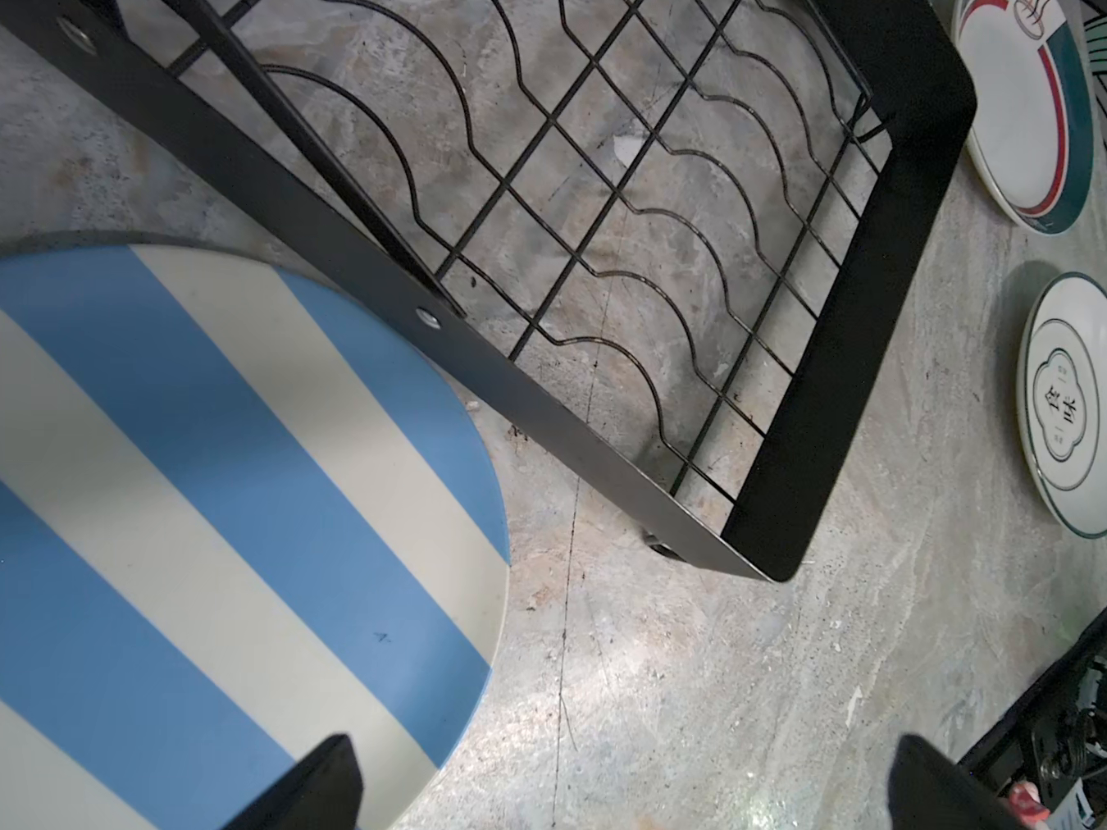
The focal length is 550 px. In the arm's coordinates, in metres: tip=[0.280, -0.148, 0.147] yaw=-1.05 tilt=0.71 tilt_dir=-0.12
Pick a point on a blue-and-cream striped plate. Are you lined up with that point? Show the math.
Blue-and-cream striped plate: pixel (145, 492)
Spot straight below the gripper: (458, 613)
Error right in the image ≈ -0.096 m
Error up in the image ≈ 0.044 m
Image right, in the arm's axes = (cos(yaw), sin(yaw)) = (cos(-1.05), sin(-1.05)) = (0.498, -0.867)
Image up, in the arm's axes = (-sin(yaw), cos(yaw)) = (0.867, 0.498)
Move = error right · image right + error up · image up = -0.096 · (0.498, -0.867) + 0.044 · (0.867, 0.498) = (-0.010, 0.105) m
Goal = tip + move = (0.280, -0.148) + (-0.010, 0.105) = (0.270, -0.043) m
Length of the move = √((-0.010)² + 0.105²) = 0.105 m
Lined up (within 0.02 m)? 0.105 ≥ 0.02, so no
